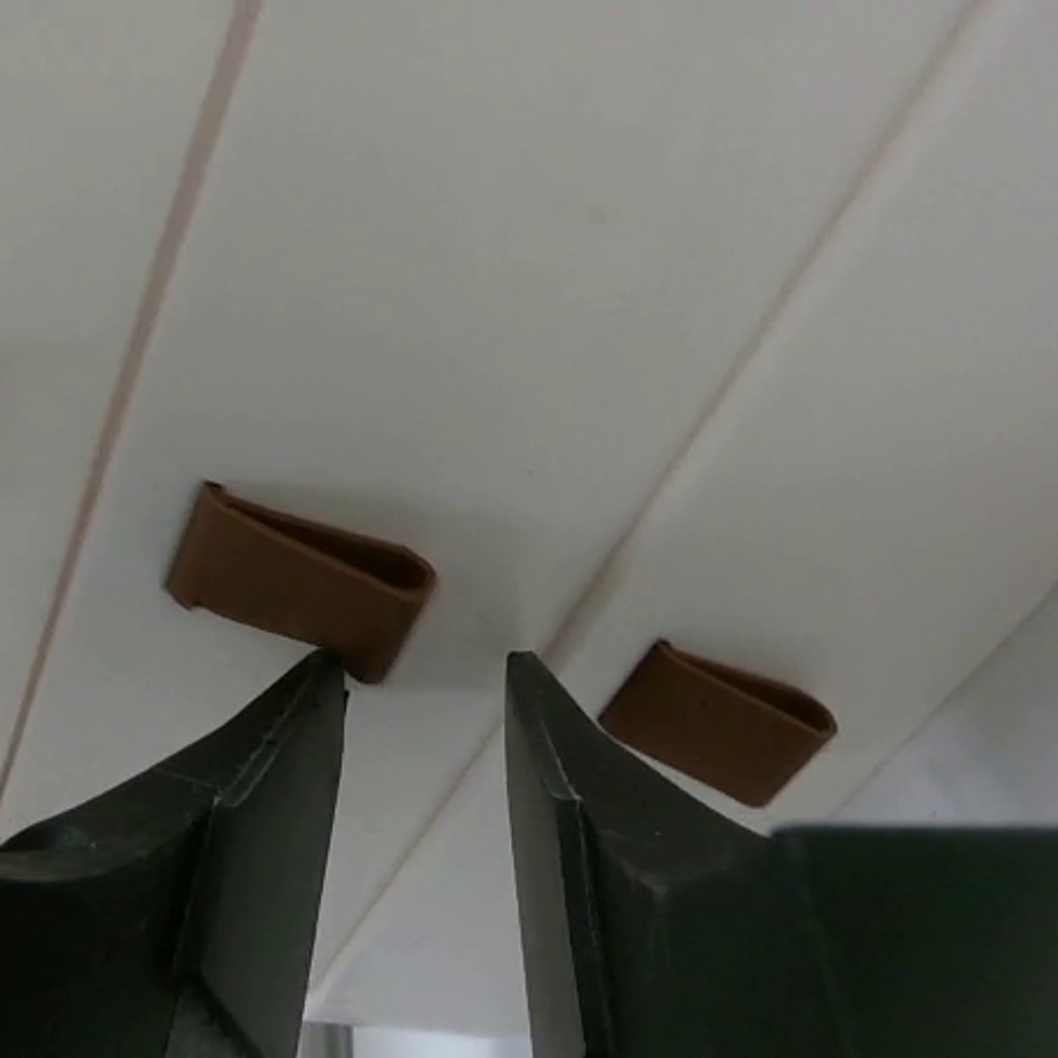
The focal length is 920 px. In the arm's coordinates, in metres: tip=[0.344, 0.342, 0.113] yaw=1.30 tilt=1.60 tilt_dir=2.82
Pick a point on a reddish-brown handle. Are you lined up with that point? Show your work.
Reddish-brown handle: pixel (728, 726)
Going straight down, the gripper lands at: (422, 668)
Offset right in the image ≈ 0.014 m
Offset up in the image ≈ -0.003 m
Image right, in the arm's axes = (cos(yaw), sin(yaw)) = (cos(1.30), sin(1.30)) = (0.267, 0.964)
Image up, in the arm's axes = (-sin(yaw), cos(yaw)) = (-0.964, 0.267)
Move = offset right × image right + offset up × image up = 0.014 × (0.267, 0.964) + (-0.003) × (-0.964, 0.267) = (0.007, 0.013) m
Target = tip + move = (0.344, 0.342) + (0.007, 0.013) = (0.351, 0.355) m
Distance to move = √(0.007² + 0.013²) = 0.015 m
Lined up (within 0.02 m)? 0.015 < 0.02, so yes
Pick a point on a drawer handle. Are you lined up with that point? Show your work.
Drawer handle: pixel (340, 591)
Going straight down, the gripper lands at: (422, 668)
Offset right in the image ≈ 0.014 m (measured in the arm's xy plane; from this camera angle, the point appears left of the landing spot)
Offset up in the image ≈ -0.003 m
Image right, in the arm's axes = (cos(yaw), sin(yaw)) = (cos(1.30), sin(1.30)) = (0.267, 0.964)
Image up, in the arm's axes = (-sin(yaw), cos(yaw)) = (-0.964, 0.267)
Move = offset right × image right + offset up × image up = 0.014 × (0.267, 0.964) + (-0.003) × (-0.964, 0.267) = (0.007, 0.013) m
Target = tip + move = (0.344, 0.342) + (0.007, 0.013) = (0.351, 0.355) m
Distance to move = √(0.007² + 0.013²) = 0.015 m
Lined up (within 0.02 m)? 0.015 < 0.02, so yes
